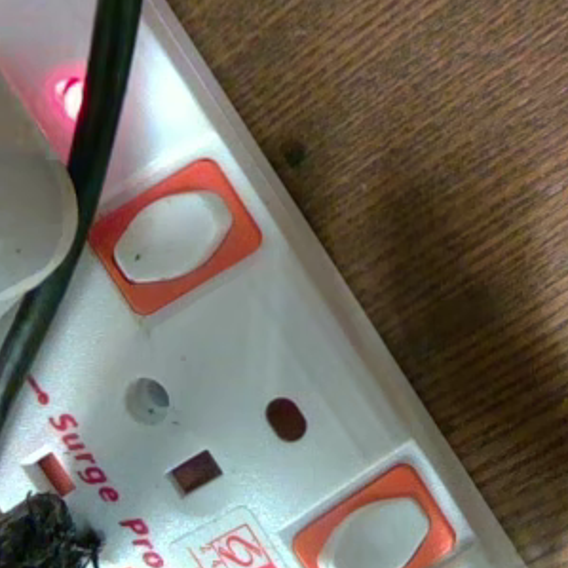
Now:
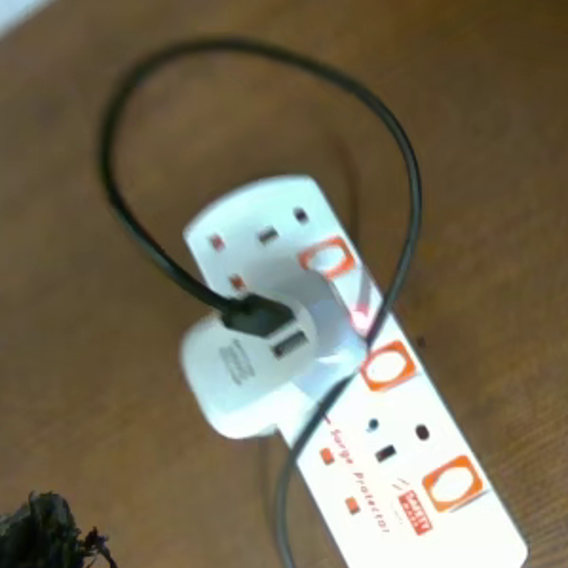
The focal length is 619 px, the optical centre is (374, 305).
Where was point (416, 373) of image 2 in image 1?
[262, 245]
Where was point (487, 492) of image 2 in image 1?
[462, 555]
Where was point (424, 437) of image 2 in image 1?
[291, 432]
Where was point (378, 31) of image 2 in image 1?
out of view
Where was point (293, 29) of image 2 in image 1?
out of view
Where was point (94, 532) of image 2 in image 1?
out of view
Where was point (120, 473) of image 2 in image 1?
out of view
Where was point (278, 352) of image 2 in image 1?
out of view
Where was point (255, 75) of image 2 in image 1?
out of view
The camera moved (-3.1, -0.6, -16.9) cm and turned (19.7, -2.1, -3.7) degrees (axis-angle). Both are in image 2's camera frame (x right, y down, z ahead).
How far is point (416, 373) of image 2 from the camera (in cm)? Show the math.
Same point in image 1: (262, 245)
Lens distortion: small
With the camera's turn undone = (262, 245) rotated by (-19.7, 2.1, 3.7) degrees = (280, 454)
Disparity in x = 280 - 416 = -136 px
Pixels from centre = 280 - 374 = -94 px
Depth = (focal length * move right - pixels from centre * move ahead) / disparity = (619 * (-3.1) - (-94) * (-16.9)) / (-136) = (-1918.9 - 1588.6) / (-136) = -3507.5 / (-136) = 25.8 cm
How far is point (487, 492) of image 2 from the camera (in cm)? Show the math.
Same point in image 1: (462, 555)
Lens distortion: small
With the camera's turn undone = (462, 555) rotated by (-19.7, 2.1, 3.7) degrees = (481, 867)
Disparity in y = 867 - 492 = 375 px
Pixels from centre = 867 - 305 = 562 px
Depth = (focal length * move down - pixels from centre * move ahead) / disparity = (619 * (-0.6) - 562 * (-16.9)) / 375 = (-371.4 - (-9497.8)) / 375 = 9126.4 / 375 = 24.3 cm
